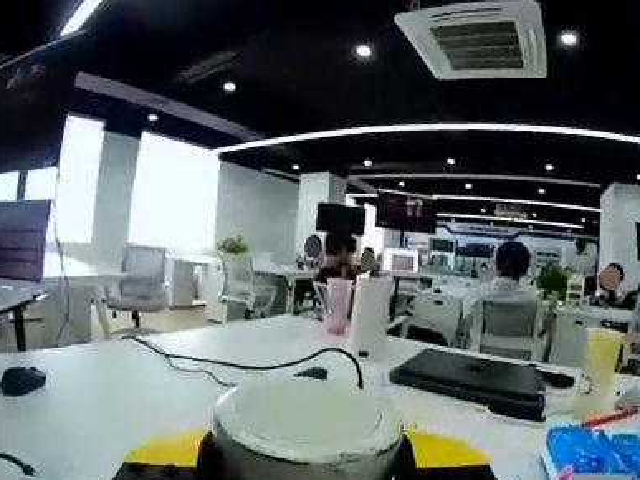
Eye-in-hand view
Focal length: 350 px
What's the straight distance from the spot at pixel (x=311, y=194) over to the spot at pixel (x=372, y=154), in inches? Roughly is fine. About 53 in
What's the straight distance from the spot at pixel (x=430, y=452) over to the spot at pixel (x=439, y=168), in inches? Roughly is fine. About 231 in
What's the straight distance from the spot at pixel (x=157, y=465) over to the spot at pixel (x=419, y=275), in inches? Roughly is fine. About 128 in
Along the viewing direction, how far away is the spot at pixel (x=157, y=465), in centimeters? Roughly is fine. About 7 cm
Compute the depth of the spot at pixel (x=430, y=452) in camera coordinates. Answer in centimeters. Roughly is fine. About 8 cm
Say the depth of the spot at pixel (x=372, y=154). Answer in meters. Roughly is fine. About 5.76 m
